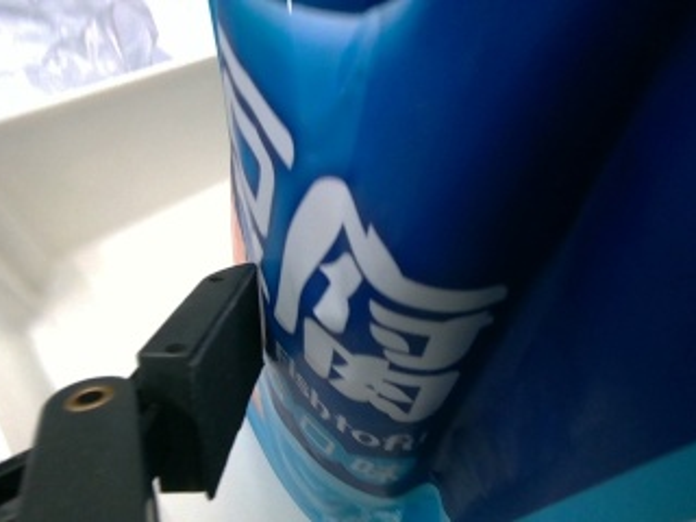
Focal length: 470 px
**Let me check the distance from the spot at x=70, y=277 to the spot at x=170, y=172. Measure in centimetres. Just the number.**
7.5

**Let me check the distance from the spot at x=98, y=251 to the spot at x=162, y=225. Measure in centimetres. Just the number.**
3.5

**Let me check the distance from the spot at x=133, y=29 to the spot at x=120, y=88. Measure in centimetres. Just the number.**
8.7

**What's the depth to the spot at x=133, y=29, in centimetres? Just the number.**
28.3

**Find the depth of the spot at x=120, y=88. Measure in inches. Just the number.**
8.7

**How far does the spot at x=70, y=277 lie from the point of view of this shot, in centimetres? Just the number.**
24.7

